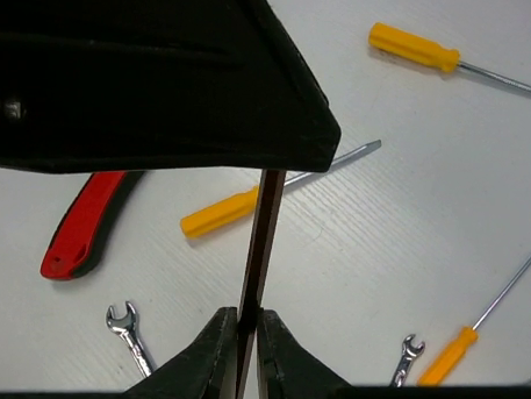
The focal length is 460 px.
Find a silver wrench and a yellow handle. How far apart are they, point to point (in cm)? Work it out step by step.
Silver wrench: at (124, 326), depth ≈ 34.2 cm
Yellow handle: at (385, 37), depth ≈ 33.6 cm
Offset in the image plane ≈ 28.8 cm
Depth offset = 34.2 - 33.6 = 0.6 cm
Total distance = sqrt(offset in the image plane^2 + depth offset^2) = sqrt(28.8^2 + 0.6^2) = 28.8 cm
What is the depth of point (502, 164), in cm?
31.9
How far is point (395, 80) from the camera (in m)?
0.345
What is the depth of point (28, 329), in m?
0.358
